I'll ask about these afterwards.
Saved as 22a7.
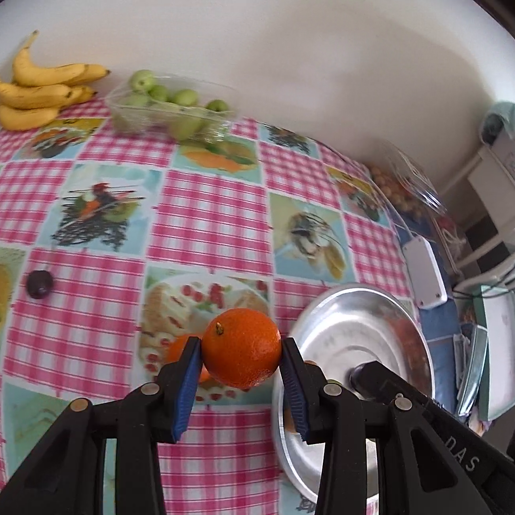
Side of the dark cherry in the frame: left.
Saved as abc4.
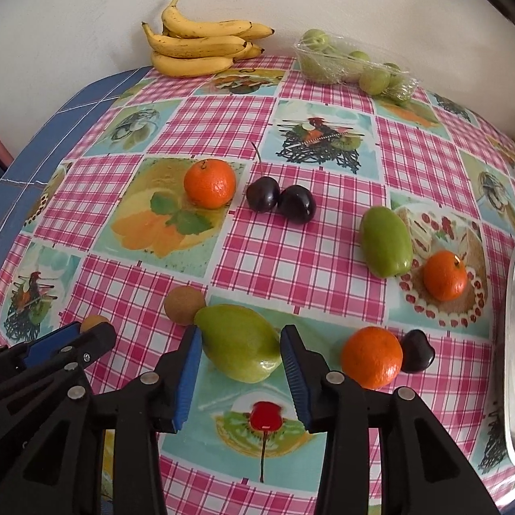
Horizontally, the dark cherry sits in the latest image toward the right.
